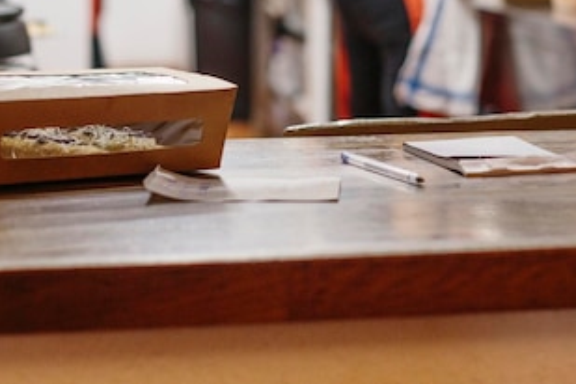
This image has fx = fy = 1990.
[request] What's the range from the camera to the pen?
[reply] 4.5 feet
[request] Depth reading at the cardboard food container at x=68, y=123?
[reply] 4.3 feet
[request] does the white paper slip at x=239, y=187 sit further than 2.1 feet away from the lens
[reply] yes
[request] How far off is the surface at x=565, y=250 from whoever took this picture?
[reply] 3.8 feet
[request] What's farther from the viewpoint: the surface at x=437, y=269 or the surface at x=133, y=166?
[reply] the surface at x=133, y=166
[request] Give me the range from the camera to the surface at x=129, y=166.
[reply] 4.4 feet
[request] What's the length of the vector from the white paper slip at x=239, y=187 to the cardboard food container at x=68, y=123?
[reply] 0.4 feet
